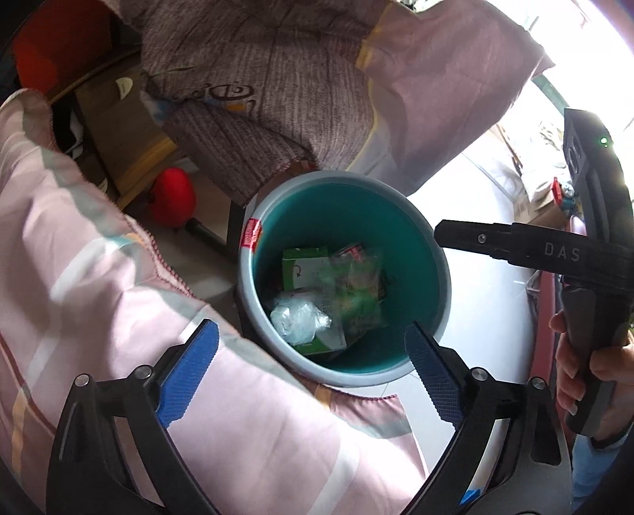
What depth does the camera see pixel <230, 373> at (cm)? About 11.9 centimetres.
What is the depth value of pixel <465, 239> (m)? About 0.129 metres.
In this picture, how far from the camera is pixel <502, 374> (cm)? About 71.8 centimetres.
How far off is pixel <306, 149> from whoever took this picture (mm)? About 249 millimetres.
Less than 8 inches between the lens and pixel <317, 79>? No.
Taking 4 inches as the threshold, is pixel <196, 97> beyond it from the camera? Yes.
